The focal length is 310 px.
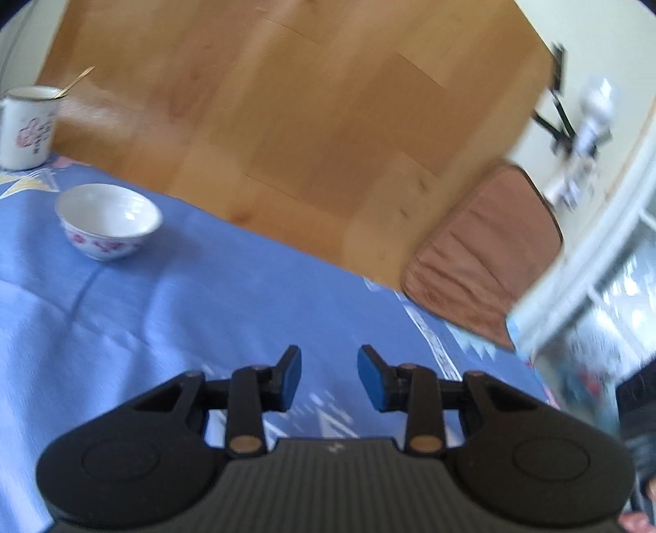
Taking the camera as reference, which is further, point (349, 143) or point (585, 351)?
point (585, 351)

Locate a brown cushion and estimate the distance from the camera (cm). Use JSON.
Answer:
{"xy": [484, 246], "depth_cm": 52.8}

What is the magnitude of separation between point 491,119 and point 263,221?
0.39 meters

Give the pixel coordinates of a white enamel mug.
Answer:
[29, 127]

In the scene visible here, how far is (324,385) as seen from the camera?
9.17 inches

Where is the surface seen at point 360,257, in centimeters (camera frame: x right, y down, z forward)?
(4.0, -3.6, 49.2)

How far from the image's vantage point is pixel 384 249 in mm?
511

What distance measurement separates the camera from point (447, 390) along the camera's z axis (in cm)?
8.8

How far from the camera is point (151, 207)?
225 millimetres

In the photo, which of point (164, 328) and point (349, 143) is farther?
point (349, 143)

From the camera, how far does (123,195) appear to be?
8.52 inches

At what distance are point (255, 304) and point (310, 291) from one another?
8.5 centimetres

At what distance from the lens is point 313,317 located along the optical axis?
0.30 m

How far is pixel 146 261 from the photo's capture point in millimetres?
225

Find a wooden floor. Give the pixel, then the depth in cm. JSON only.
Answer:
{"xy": [308, 115], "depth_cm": 36.7}

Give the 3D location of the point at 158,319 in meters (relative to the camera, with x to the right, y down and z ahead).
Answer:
(-0.127, 0.028, 0.190)

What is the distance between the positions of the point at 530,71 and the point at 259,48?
431 millimetres

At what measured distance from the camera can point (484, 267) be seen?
561 mm

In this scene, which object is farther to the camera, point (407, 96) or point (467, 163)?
point (467, 163)

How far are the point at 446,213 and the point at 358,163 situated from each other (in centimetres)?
18.5
